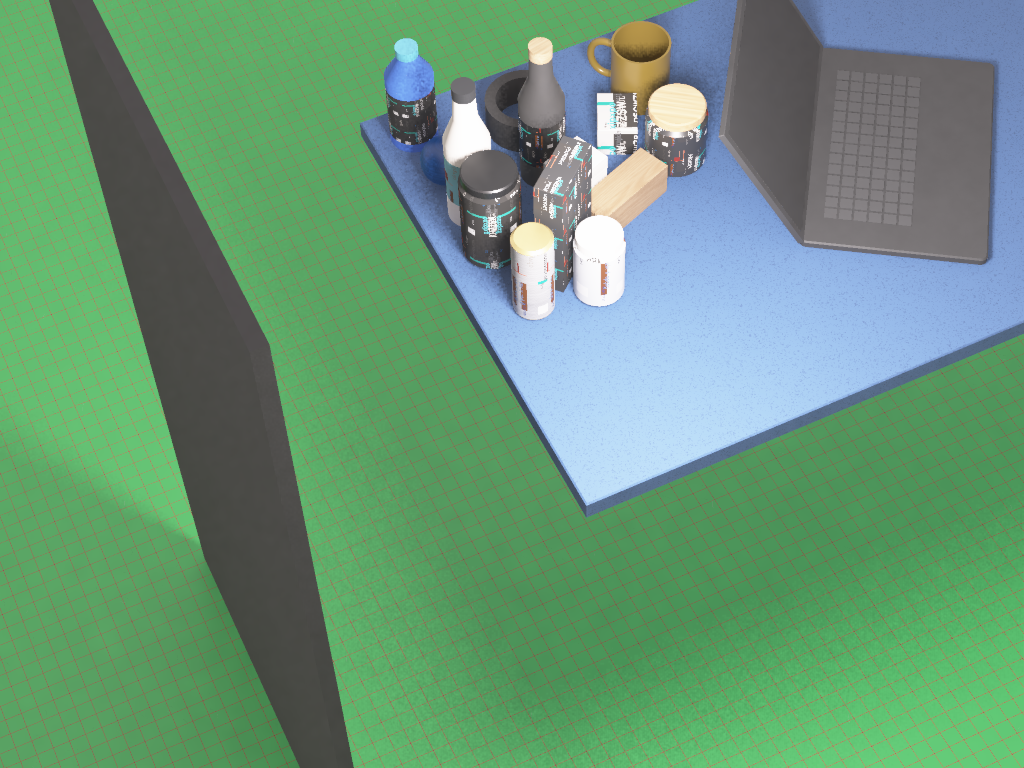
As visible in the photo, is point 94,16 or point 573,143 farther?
point 573,143

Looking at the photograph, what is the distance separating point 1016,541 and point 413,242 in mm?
1202

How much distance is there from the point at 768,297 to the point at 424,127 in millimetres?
509

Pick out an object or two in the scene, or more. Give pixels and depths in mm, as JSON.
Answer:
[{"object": "bottle", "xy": [539, 111], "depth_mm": 2660}, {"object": "can", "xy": [532, 270], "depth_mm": 2563}]

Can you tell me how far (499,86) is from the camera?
2819 millimetres

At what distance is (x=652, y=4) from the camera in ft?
13.843

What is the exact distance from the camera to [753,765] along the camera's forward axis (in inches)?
127.78

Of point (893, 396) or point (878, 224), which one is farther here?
point (893, 396)

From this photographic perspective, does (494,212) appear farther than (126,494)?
No

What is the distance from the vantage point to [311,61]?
13.624ft

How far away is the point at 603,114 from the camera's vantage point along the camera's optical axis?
278.4cm

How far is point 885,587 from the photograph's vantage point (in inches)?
134.76

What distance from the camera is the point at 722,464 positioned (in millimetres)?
3571

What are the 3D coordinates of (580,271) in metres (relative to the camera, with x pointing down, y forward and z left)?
(-0.139, 2.610, -0.084)

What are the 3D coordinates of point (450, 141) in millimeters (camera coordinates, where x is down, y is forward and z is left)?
(-300, 2624, 76)

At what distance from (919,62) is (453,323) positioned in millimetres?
1153

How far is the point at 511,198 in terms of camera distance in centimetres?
259.7

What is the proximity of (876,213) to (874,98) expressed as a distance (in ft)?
0.663
